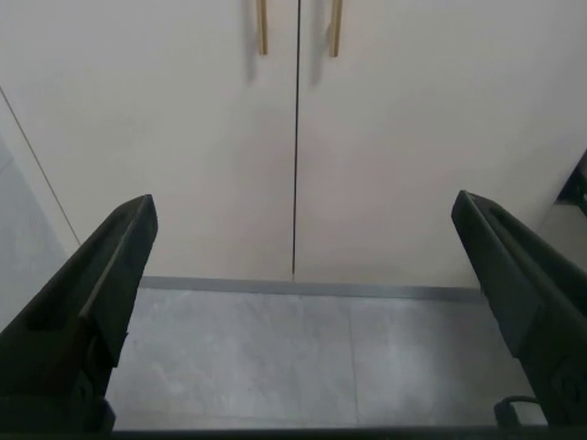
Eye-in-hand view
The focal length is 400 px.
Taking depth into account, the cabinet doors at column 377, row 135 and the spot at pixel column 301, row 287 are 448 mm apart.
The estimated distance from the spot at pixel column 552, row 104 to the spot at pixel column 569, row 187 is 168 mm.
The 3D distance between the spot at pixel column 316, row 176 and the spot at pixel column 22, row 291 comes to 520 mm.
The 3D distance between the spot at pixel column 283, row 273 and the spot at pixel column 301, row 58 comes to 431 mm.
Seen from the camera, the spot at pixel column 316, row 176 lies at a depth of 627 mm.
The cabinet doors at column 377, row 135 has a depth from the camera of 573 mm.
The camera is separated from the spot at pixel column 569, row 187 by 632 mm.
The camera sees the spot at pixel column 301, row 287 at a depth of 911 mm.
